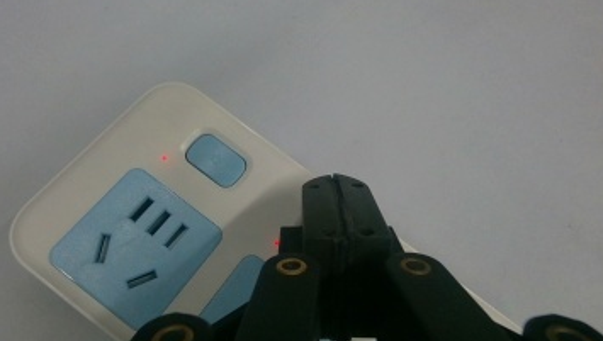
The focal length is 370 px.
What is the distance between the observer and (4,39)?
0.480 feet

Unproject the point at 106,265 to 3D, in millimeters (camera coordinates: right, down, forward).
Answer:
(-52, 26, 97)

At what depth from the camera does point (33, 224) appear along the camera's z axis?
9.8 centimetres

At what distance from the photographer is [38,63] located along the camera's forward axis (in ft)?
0.477

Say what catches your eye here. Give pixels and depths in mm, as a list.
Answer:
- blue switch (216,158): 114 mm

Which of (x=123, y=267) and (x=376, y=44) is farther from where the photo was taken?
(x=376, y=44)

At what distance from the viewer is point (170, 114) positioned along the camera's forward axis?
0.116m

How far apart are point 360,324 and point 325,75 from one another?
11.4 centimetres

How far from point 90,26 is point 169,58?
1.38 inches

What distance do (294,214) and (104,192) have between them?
5.5 cm

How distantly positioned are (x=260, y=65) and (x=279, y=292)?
11.9cm

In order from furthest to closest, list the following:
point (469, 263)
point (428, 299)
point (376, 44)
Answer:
point (376, 44), point (469, 263), point (428, 299)

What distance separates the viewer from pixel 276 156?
0.390 ft

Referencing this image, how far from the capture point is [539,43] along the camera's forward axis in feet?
0.631

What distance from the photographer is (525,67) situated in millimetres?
186

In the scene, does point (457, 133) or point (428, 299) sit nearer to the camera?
point (428, 299)

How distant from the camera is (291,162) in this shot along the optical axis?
12.0cm

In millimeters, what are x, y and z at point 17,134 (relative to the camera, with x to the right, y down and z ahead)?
(-105, -13, 135)
